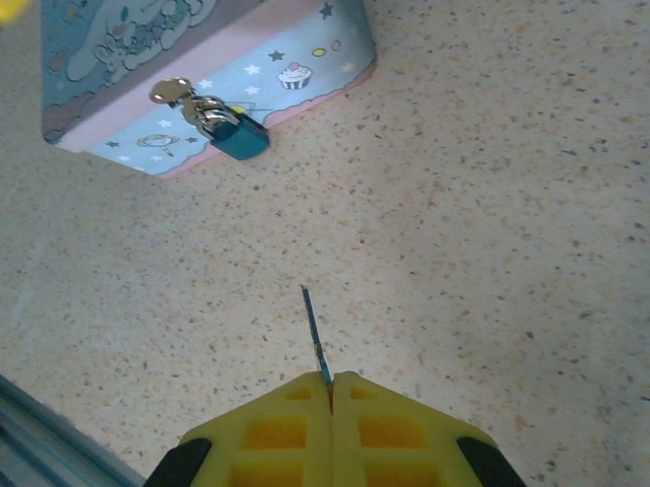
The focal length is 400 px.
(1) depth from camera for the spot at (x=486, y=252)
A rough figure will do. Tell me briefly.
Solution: The spot at (x=486, y=252) lies at roughly 171mm from the camera.
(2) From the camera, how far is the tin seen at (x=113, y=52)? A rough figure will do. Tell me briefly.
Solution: Looking through the camera, the tin seen at (x=113, y=52) is about 194mm away.
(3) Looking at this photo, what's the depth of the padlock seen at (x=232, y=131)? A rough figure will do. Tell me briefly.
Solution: The depth of the padlock seen at (x=232, y=131) is 215mm.
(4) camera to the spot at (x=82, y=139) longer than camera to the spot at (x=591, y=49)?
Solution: yes
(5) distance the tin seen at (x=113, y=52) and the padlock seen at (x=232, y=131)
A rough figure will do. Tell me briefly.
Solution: The tin seen at (x=113, y=52) and the padlock seen at (x=232, y=131) are 67mm apart.
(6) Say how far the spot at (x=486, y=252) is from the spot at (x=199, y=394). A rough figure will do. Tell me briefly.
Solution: From the spot at (x=486, y=252) to the spot at (x=199, y=394) it is 178mm.
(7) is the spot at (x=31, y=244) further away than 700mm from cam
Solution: no
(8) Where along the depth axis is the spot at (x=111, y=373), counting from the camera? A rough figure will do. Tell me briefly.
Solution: From the viewpoint of this photo, the spot at (x=111, y=373) is 272mm away.
